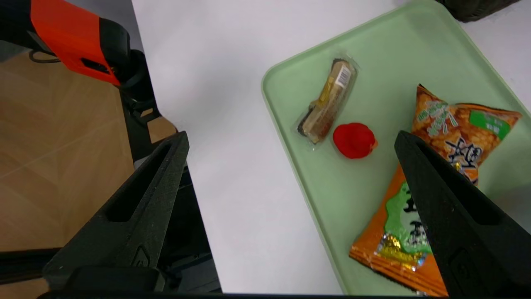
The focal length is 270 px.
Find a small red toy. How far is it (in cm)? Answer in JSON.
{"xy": [354, 140], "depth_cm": 31.5}
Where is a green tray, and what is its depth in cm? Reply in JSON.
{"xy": [412, 48], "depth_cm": 36.5}
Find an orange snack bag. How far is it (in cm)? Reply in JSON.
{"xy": [463, 129], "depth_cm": 26.6}
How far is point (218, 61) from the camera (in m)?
0.435
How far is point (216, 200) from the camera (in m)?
0.372
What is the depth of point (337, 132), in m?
0.333
